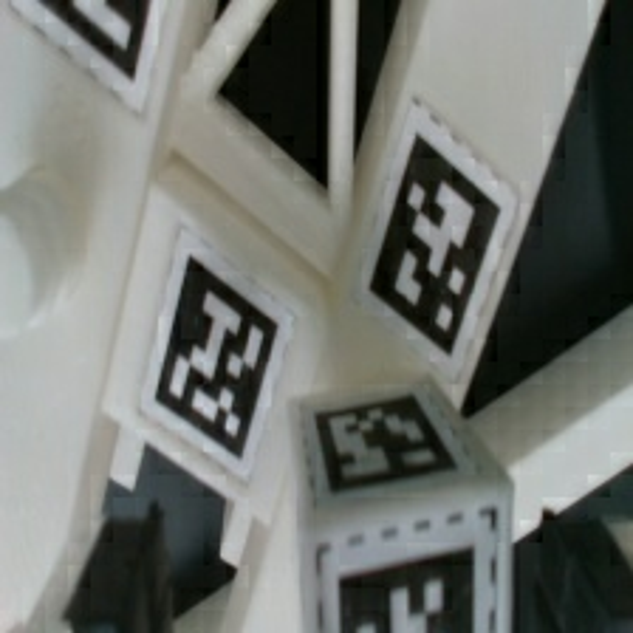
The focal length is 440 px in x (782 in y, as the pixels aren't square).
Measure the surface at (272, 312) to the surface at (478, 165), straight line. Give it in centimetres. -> 4.4 centimetres
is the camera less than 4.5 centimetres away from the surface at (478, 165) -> No
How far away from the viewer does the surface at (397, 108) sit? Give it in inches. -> 3.4 inches
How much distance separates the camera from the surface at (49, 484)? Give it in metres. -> 0.092 metres
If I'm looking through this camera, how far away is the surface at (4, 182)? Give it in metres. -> 0.082 metres
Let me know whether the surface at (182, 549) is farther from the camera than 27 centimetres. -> No
